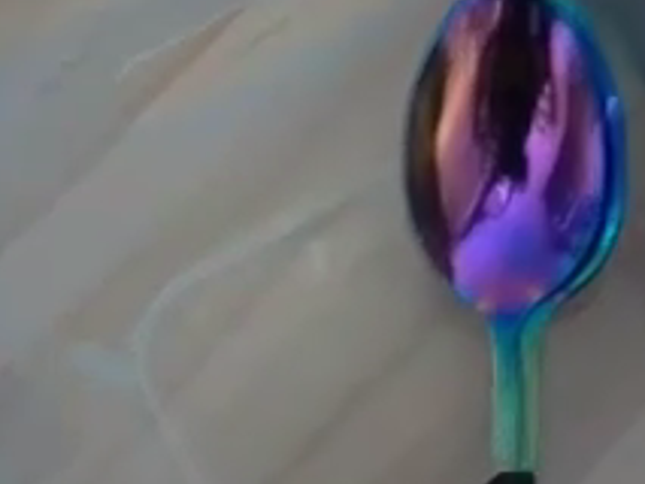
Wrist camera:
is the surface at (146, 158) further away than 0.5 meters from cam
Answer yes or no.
No.
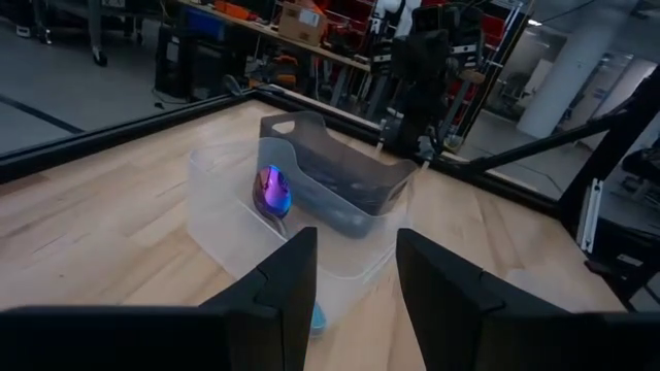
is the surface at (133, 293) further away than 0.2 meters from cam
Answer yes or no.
Yes.
